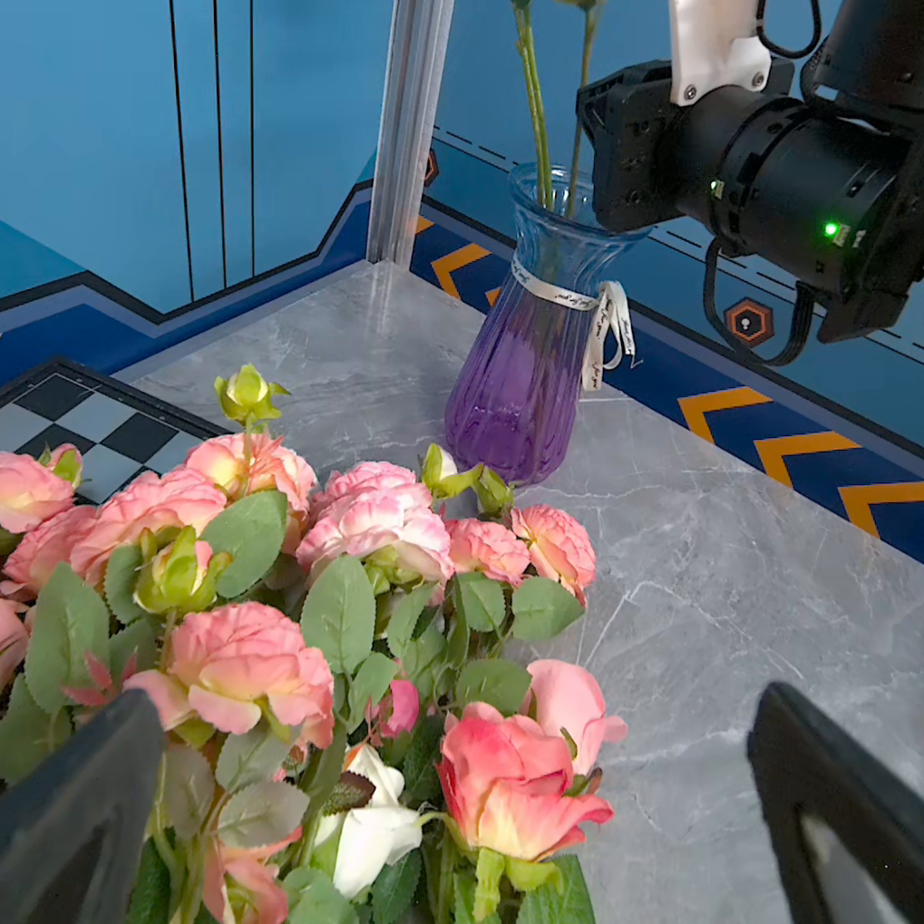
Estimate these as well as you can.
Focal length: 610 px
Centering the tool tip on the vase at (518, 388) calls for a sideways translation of 43 millimetres to the right.
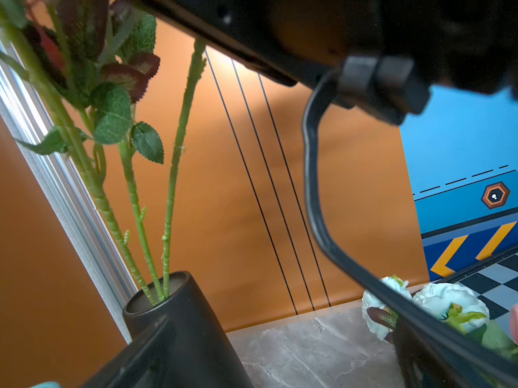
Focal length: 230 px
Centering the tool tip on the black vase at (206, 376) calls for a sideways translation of 77 millimetres to the left.
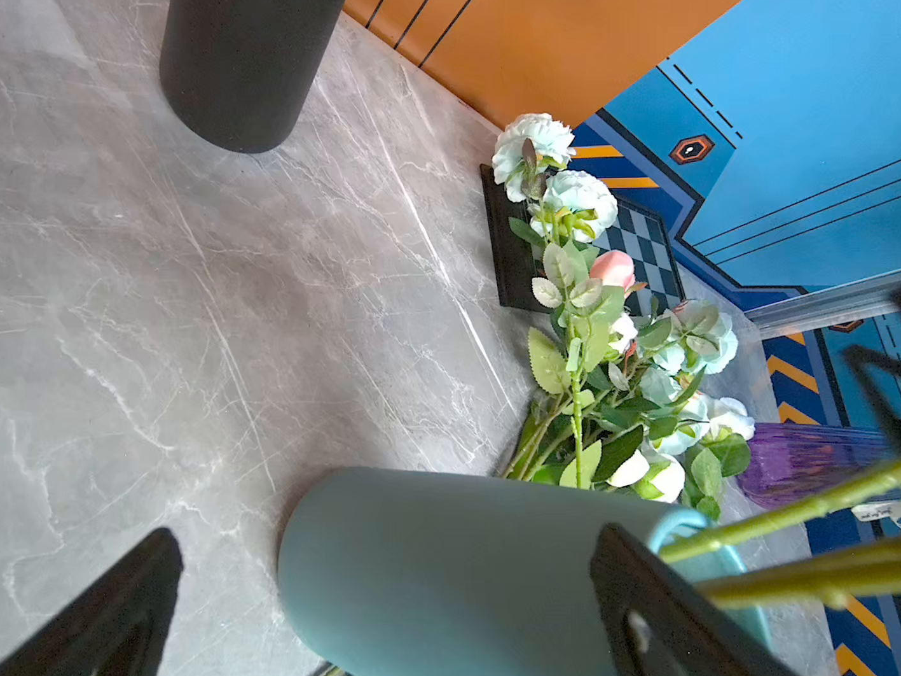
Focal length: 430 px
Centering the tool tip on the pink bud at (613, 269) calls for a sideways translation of 213 millimetres to the right.
